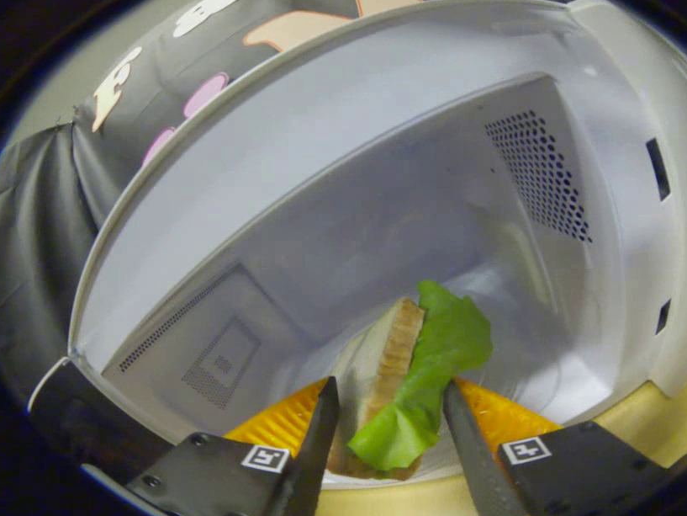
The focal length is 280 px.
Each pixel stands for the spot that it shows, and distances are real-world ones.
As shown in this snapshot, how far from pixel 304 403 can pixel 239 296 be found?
0.222 m

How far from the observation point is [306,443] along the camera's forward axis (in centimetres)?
7.2

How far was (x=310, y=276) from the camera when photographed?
1.072 feet

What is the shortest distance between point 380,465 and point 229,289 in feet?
0.870

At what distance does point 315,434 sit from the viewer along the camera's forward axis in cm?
8.0

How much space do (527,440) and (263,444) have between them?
0.280ft

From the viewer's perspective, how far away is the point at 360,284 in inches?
13.37

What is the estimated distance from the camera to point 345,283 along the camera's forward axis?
1.108 ft

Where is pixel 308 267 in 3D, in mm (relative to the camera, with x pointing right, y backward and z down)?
(-43, -324, 13)

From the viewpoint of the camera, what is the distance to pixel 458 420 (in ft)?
0.274

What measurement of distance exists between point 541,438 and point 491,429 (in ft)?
0.073

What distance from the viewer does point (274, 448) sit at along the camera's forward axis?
0.205 feet

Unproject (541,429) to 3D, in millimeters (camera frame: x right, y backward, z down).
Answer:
(66, -55, 69)

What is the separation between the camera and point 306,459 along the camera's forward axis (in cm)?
6.2

